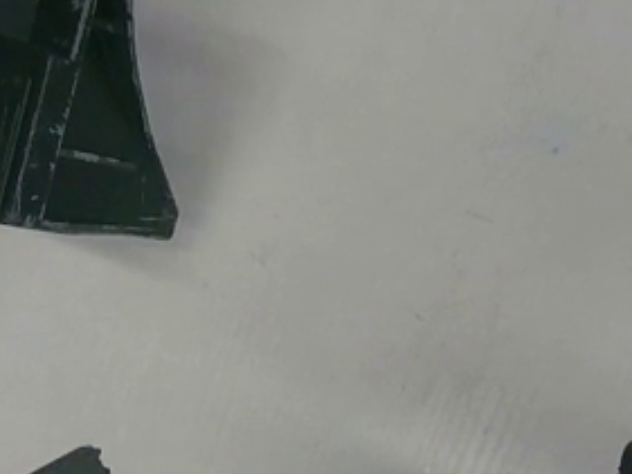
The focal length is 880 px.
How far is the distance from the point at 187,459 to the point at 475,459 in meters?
0.109

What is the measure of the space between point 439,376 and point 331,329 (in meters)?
0.045

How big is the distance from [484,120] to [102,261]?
161mm

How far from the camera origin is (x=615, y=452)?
0.942 feet

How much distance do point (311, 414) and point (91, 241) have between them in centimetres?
11.8

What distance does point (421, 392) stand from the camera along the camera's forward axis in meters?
0.311

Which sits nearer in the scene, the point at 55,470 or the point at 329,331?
the point at 55,470

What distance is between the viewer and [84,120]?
28.8 centimetres

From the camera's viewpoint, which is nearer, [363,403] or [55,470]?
[55,470]

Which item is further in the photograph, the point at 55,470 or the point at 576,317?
the point at 576,317

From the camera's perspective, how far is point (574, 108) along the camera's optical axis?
12.83 inches

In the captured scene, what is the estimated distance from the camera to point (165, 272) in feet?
1.158

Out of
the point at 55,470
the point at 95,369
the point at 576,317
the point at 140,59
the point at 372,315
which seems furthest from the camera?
the point at 140,59

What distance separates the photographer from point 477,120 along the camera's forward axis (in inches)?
13.19

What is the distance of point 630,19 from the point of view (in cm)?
33.0

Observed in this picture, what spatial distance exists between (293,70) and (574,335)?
153 millimetres

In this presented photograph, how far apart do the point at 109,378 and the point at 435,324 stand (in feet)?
0.428

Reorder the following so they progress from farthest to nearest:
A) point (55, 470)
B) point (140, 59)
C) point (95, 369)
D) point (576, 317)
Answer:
1. point (140, 59)
2. point (95, 369)
3. point (576, 317)
4. point (55, 470)

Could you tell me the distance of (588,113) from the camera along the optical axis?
32.4 centimetres

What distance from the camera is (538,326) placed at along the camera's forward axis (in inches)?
12.07

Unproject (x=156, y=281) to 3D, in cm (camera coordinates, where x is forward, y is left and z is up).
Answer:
(35.3, 6.3, -1.9)

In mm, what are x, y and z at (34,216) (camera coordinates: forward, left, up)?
(267, 82, 5)

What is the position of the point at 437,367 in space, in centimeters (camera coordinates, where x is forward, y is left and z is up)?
(31.2, -4.4, -4.7)
